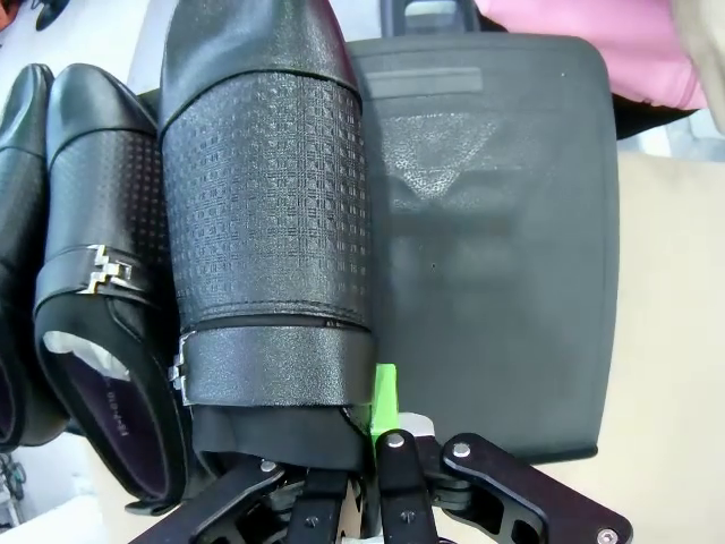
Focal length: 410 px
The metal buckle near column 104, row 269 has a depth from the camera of 15.9 cm.
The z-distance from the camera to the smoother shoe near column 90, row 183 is 17.7 cm.
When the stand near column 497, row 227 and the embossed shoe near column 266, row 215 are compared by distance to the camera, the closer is the embossed shoe.
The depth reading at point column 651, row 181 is 27.8 cm.
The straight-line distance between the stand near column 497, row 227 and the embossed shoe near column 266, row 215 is 13.8 cm.
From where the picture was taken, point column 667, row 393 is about 26.9 cm away.
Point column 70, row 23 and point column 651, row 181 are 278.9 cm apart.
